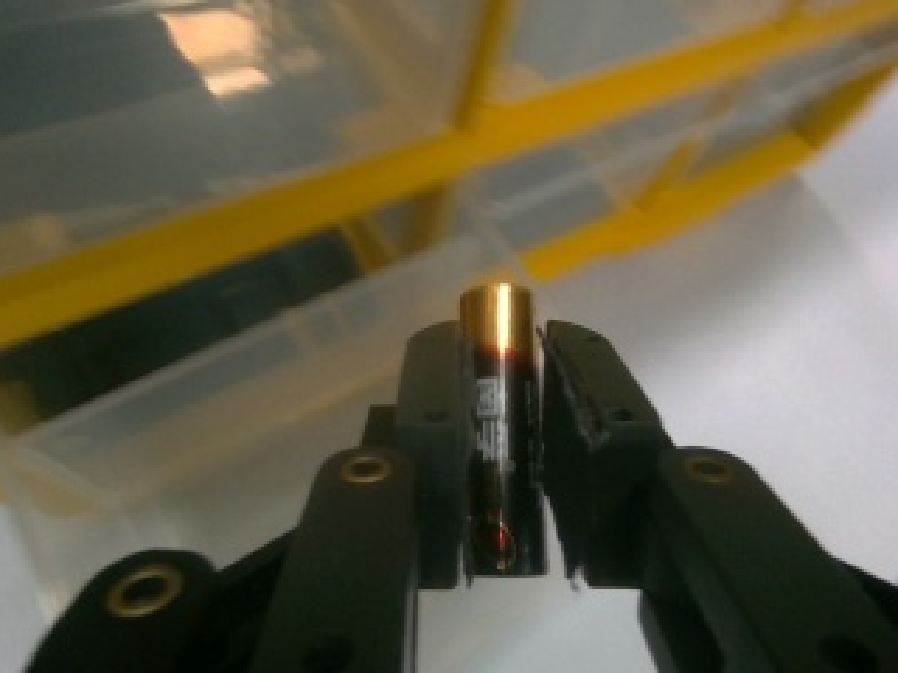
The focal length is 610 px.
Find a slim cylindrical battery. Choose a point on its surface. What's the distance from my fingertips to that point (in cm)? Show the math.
Where the fingertips would meet: at (495, 377), depth ≈ 11.4 cm
Slim cylindrical battery: at (506, 539), depth ≈ 8.6 cm
Forward = object depth - fingertip depth = 8.6 - 11.4 = -2.8 cm
Right of the fingertips ≈ -0.1 cm
Down from the fingertips ≈ 2.1 cm
Distance = √(forward² + right² + down²) = √((-2.8)² + (-0.1)² + 2.1²) = 3.5 cm
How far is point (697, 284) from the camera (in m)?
0.295
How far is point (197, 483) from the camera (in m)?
0.210
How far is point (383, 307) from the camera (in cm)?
16.2
